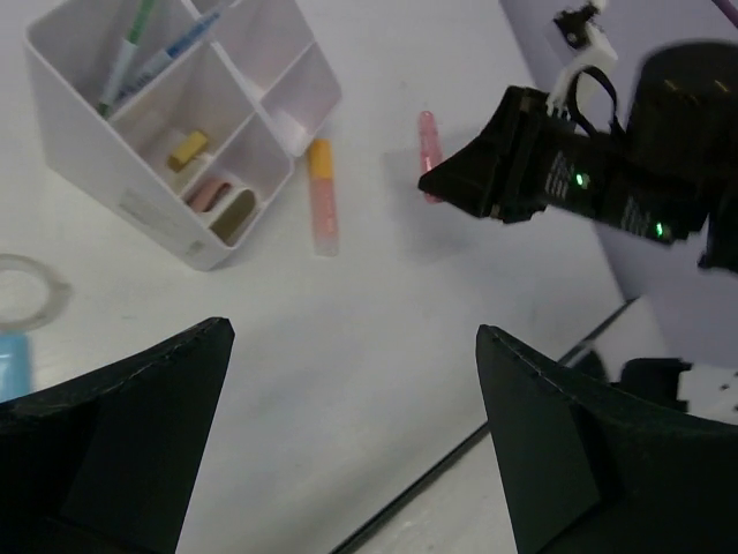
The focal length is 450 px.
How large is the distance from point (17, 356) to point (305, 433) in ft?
0.69

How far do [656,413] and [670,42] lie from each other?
2.395 feet

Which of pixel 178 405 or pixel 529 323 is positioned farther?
pixel 529 323

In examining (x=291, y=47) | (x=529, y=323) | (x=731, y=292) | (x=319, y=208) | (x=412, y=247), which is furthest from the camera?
(x=731, y=292)

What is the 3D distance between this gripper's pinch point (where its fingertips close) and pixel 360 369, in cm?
28.6

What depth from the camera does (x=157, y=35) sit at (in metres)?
0.29

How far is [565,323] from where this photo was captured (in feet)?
2.05

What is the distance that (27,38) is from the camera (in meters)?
0.21

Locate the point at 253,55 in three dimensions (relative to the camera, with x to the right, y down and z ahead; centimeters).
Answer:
(-10.4, -20.2, 40.3)

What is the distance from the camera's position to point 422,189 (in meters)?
0.40

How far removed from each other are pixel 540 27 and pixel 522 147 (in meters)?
0.54

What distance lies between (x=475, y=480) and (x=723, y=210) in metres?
0.34

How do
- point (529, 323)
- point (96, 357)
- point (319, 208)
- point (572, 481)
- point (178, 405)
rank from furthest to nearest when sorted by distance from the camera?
point (529, 323) → point (319, 208) → point (96, 357) → point (178, 405) → point (572, 481)

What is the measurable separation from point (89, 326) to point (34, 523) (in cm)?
28.7

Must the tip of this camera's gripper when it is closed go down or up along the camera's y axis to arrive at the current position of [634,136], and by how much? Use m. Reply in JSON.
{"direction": "up", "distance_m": 0.102}

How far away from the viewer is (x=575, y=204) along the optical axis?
0.32 m

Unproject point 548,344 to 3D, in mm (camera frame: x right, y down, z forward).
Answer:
(236, 83, 593)

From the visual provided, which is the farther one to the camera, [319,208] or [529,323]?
[529,323]

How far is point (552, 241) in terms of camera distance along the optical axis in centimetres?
65.0

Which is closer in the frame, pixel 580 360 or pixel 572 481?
pixel 572 481

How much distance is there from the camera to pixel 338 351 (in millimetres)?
419

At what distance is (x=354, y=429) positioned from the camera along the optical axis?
1.348 ft

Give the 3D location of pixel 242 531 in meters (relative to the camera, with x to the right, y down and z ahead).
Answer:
(-0.096, 0.189, 0.340)

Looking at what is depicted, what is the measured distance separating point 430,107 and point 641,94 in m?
0.35

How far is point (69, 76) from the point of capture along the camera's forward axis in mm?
263

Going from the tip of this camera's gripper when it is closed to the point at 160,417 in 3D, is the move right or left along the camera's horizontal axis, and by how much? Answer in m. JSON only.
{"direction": "left", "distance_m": 0.041}

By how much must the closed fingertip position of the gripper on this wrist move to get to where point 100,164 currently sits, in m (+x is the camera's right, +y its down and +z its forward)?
(-0.162, -0.090, 0.132)
